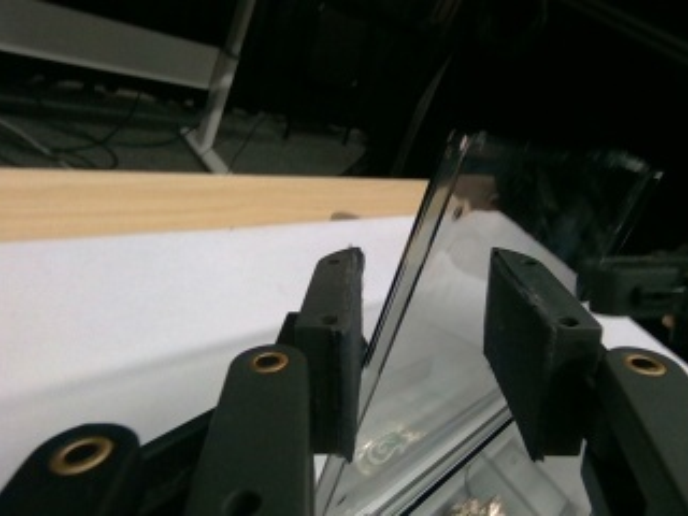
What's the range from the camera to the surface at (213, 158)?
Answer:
About 182.4cm.
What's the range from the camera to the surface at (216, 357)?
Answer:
About 23.6cm.
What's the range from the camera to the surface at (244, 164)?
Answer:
About 192.7cm.
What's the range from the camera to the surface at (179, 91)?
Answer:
About 202.2cm.
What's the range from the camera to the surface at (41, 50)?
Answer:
About 136.9cm.
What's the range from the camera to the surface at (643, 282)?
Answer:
About 20.8cm.
